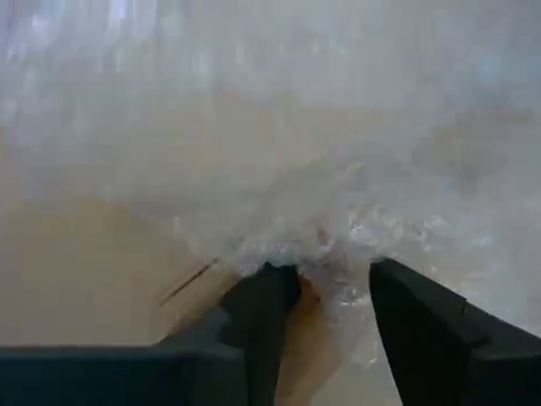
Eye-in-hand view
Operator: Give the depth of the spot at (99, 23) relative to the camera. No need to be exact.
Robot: 4 inches.
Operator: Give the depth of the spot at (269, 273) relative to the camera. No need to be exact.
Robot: 3 inches.
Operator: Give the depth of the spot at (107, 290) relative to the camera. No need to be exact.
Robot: 4 inches.
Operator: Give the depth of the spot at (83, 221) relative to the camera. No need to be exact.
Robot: 4 inches.
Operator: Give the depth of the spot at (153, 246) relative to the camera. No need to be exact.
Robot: 4 inches.
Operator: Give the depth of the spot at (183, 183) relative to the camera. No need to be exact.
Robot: 4 inches.
